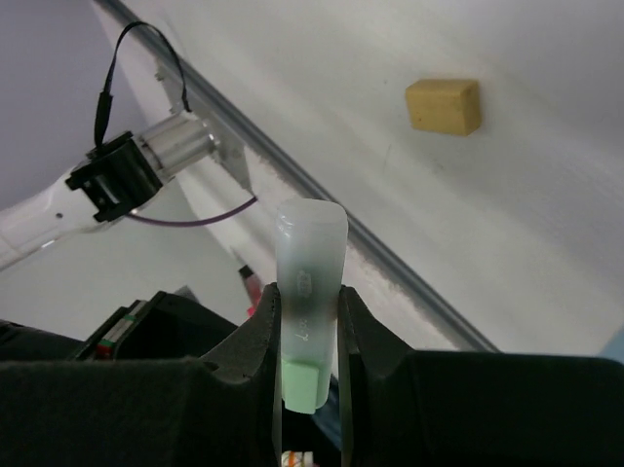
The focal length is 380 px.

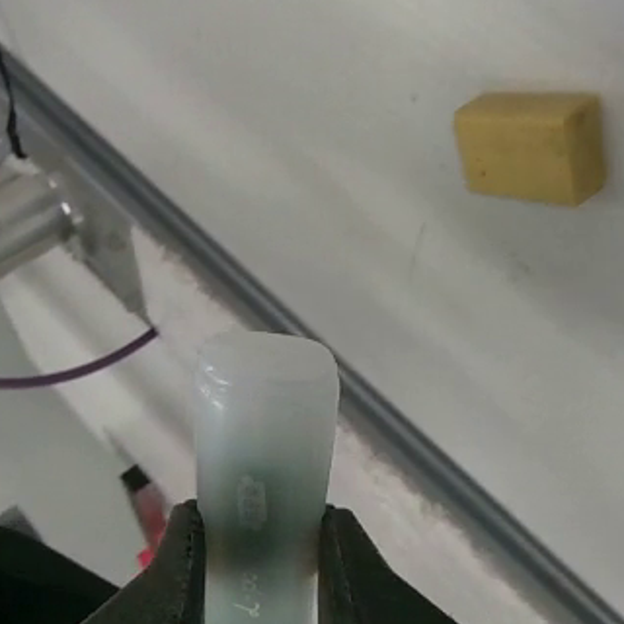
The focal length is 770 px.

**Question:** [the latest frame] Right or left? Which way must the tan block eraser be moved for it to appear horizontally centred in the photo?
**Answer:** left

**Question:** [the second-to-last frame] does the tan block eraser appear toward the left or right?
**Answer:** right

